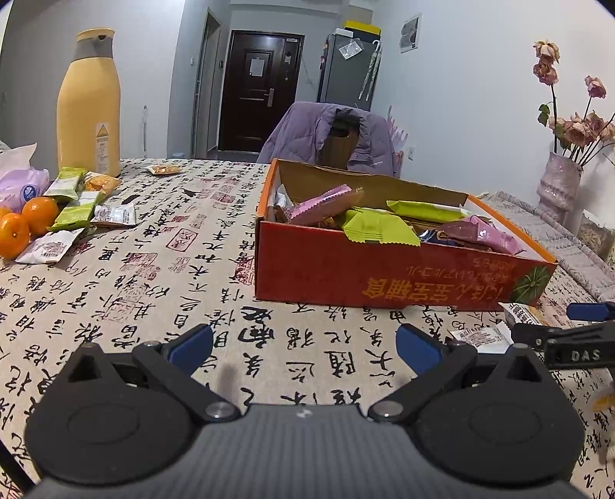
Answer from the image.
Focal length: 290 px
- Could you figure out which of the spot at x=242, y=33 and the spot at x=363, y=26 is farther away?
(A) the spot at x=363, y=26
(B) the spot at x=242, y=33
- (B) the spot at x=242, y=33
- What's the depth of the spot at x=174, y=258 in this frame?
(A) 0.2 feet
(B) 0.3 feet
(C) 0.5 feet
(D) 0.9 feet
- (D) 0.9 feet
- What distance separates the spot at x=381, y=260 from the camera?
(A) 0.7 feet
(B) 0.4 feet
- (A) 0.7 feet
- From the camera, how far is the spot at x=409, y=143?
(A) 6.2 feet
(B) 4.1 feet
- (A) 6.2 feet
- is the camera less than 0.3 feet away from the spot at x=341, y=360
(A) No
(B) Yes
- (A) No
- How long would a straight line from the spot at x=341, y=360 to the spot at x=363, y=26 be?
(A) 16.9 feet
(B) 11.4 feet
(C) 5.3 feet
(D) 7.8 feet
- (B) 11.4 feet
- depth from camera for the spot at x=325, y=13
(A) 6.9 feet
(B) 10.9 feet
(C) 17.3 feet
- (B) 10.9 feet
